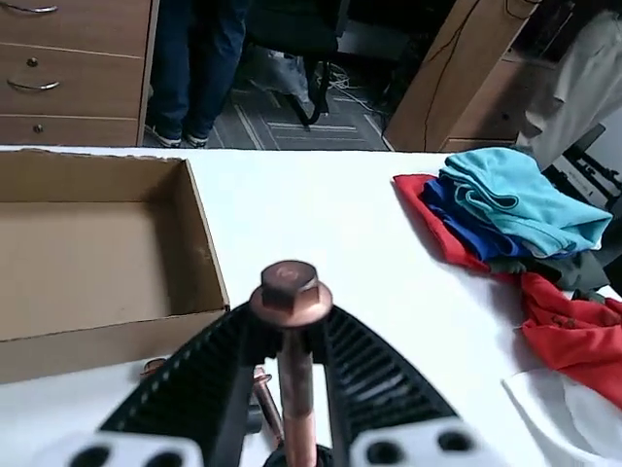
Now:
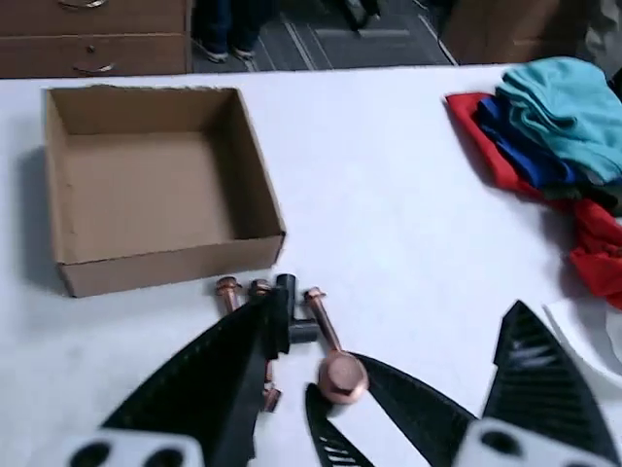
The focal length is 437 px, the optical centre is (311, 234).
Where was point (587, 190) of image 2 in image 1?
[531, 263]
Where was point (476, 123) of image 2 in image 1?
[423, 202]
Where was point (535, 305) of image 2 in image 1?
[493, 380]
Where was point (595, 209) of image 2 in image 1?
[541, 282]
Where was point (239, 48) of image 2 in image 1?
[193, 135]
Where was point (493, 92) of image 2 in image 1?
[437, 175]
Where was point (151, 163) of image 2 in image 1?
[83, 233]
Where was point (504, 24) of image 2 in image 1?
[440, 123]
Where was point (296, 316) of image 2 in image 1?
hidden
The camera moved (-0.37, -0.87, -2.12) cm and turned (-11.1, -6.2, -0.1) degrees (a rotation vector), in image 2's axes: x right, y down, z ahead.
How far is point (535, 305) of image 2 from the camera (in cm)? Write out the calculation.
In image 1: (493, 380)
Lens distortion: small
Corrected for the turn = (493, 380) rotated by (11.1, 6.2, 0.1) degrees = (541, 296)
Disparity in y = 296 - 305 = -9 px, too small to triangulate
Depth ~ 41.5 cm
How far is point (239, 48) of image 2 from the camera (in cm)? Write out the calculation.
In image 1: (193, 135)
Lens distortion: small
Corrected for the turn = (193, 135) rotated by (11.1, 6.2, 0.1) degrees = (237, 44)
Disparity in y = 44 - 48 = -4 px, too small to triangulate
Depth ~ 162.2 cm
